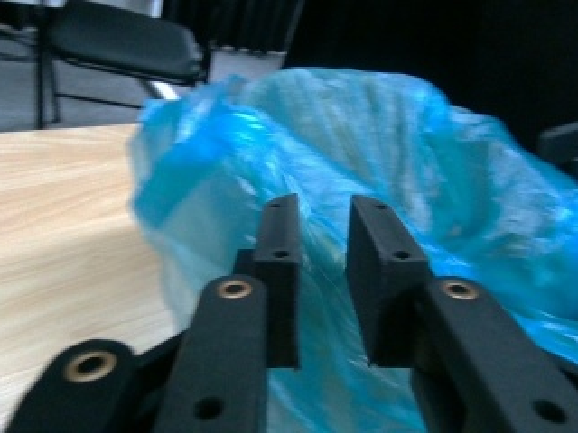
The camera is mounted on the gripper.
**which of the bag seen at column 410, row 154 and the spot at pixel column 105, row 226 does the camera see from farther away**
spot at pixel column 105, row 226

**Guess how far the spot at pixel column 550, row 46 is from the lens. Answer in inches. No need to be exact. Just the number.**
42

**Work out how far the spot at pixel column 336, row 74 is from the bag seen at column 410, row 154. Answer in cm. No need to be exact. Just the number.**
7

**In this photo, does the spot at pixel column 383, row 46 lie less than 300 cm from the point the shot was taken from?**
yep

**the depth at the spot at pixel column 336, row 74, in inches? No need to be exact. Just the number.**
9

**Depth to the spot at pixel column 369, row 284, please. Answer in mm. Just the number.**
84

